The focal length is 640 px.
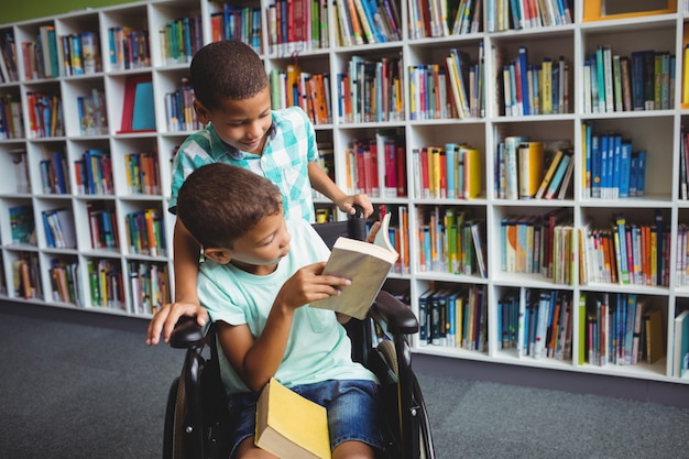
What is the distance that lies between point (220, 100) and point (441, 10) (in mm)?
1550

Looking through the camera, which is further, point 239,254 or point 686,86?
point 686,86

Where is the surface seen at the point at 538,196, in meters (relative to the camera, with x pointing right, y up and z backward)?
(0.81, 0.14, -2.70)

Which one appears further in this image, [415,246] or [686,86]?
[415,246]

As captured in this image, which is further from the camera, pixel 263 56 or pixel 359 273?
pixel 263 56

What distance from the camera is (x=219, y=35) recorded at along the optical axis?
3320 millimetres

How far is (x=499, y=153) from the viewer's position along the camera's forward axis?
275cm

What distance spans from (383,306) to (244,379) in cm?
33

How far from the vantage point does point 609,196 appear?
102 inches

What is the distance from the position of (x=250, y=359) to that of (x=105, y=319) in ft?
9.65

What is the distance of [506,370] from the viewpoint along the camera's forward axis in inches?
112

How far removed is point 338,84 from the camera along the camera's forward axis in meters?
3.02

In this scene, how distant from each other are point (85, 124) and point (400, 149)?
80.2 inches

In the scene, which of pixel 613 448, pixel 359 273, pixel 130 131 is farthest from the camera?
pixel 130 131

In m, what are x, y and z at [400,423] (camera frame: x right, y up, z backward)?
(0.11, -0.39, -1.30)

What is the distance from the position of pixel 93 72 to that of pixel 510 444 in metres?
3.01

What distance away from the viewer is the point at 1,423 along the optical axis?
268cm

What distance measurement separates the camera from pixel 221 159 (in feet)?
5.71

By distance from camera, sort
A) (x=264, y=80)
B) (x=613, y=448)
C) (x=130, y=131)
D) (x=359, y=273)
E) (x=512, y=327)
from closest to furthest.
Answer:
(x=359, y=273)
(x=264, y=80)
(x=613, y=448)
(x=512, y=327)
(x=130, y=131)

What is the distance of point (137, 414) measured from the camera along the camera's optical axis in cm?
269

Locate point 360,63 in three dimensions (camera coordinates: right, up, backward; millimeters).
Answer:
(74, 773, -2996)

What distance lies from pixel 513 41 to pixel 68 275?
2.95 m

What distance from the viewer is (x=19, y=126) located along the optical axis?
4105mm
